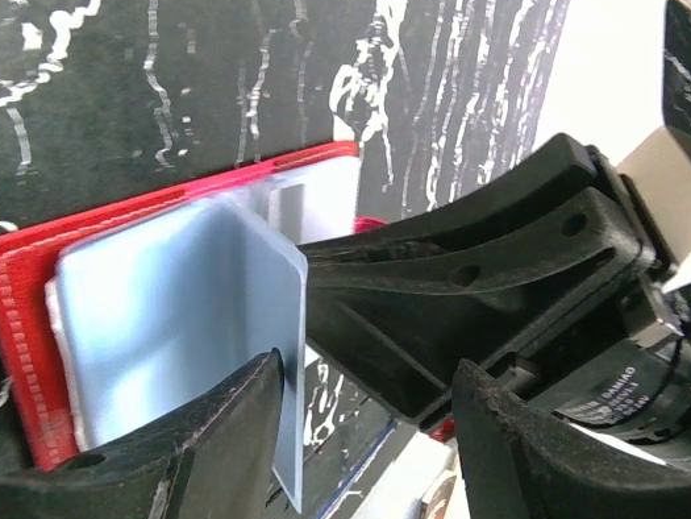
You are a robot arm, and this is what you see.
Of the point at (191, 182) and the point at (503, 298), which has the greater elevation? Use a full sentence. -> The one that's higher is the point at (503, 298).
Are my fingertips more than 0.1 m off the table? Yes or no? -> No
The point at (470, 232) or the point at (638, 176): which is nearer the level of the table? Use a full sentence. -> The one that's lower is the point at (470, 232).
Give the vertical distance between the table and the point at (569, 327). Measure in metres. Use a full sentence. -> Relative to the table, the height of the point at (569, 327) is 0.114 m.
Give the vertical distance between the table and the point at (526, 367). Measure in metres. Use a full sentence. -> Relative to the table, the height of the point at (526, 367) is 0.106 m.
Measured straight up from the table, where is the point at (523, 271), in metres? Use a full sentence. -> Relative to the table, the height of the point at (523, 271) is 0.099 m.
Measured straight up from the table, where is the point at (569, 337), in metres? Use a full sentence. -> The point at (569, 337) is 0.115 m above the table.
